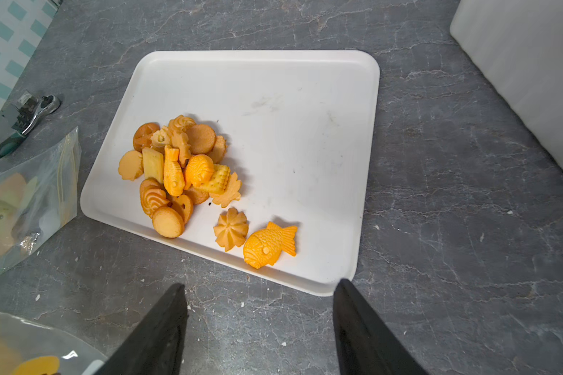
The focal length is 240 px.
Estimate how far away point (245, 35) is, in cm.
39.4
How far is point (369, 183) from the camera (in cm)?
26.7
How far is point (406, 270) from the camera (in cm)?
23.2
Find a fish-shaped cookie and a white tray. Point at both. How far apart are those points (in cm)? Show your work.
Fish-shaped cookie: at (270, 240), depth ≈ 25.9 cm
White tray: at (289, 103), depth ≈ 32.5 cm
Offset in the image plane ≈ 15.4 cm
Depth offset = 32.5 - 25.9 = 6.6 cm
Straight-line distance = sqrt(offset in the image plane^2 + depth offset^2) = sqrt(15.4^2 + 6.6^2) = 16.8 cm
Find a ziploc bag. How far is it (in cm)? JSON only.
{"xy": [7, 215], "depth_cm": 38.4}
